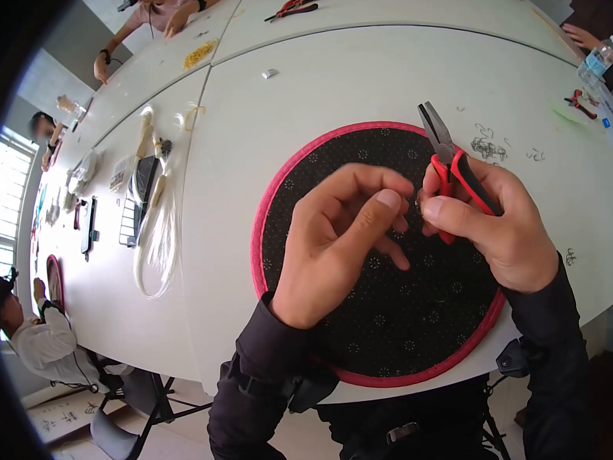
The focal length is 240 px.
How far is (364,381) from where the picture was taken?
0.676 feet

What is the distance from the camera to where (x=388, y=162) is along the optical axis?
0.25 m

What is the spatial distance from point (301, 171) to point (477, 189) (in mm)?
192

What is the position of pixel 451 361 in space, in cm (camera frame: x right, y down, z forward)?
(14.7, 13.9, 18.8)

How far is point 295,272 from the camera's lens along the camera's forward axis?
156 mm

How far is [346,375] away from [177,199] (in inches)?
13.07

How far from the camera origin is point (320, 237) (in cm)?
15.6

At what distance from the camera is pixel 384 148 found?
0.836ft

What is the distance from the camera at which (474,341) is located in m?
0.19

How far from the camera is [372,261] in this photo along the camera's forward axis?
0.23 metres

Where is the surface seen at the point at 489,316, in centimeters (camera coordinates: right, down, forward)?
(19.2, 9.2, 18.6)

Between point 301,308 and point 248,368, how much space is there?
0.268ft

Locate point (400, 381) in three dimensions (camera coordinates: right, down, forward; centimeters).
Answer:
(9.1, 15.9, 19.7)

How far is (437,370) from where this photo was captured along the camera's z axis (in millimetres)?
190

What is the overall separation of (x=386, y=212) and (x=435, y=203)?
0.03m

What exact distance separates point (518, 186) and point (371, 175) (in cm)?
10.8

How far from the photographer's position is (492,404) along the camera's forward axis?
3.010ft
